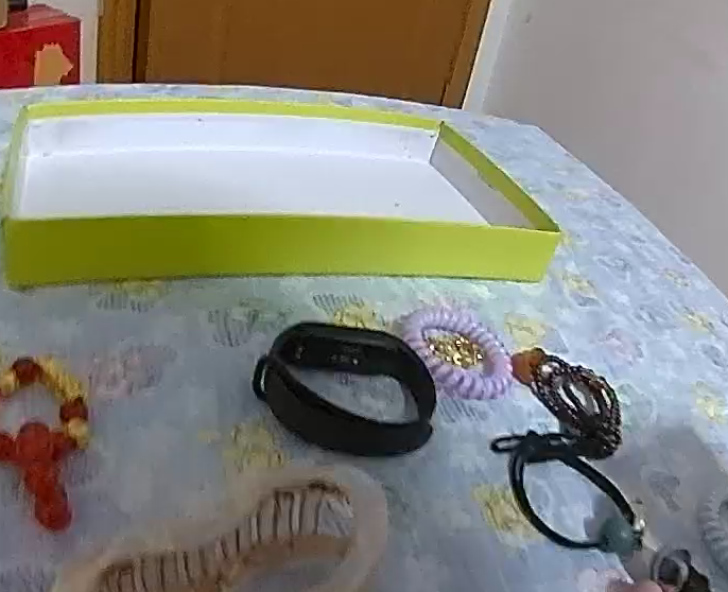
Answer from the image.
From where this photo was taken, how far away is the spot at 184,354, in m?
0.229 m
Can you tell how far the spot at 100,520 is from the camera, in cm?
16.4 cm
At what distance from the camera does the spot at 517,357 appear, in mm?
280 mm
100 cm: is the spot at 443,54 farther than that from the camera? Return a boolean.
True
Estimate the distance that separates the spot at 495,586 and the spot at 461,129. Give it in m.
0.425 m
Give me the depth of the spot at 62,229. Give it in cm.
23.3 cm
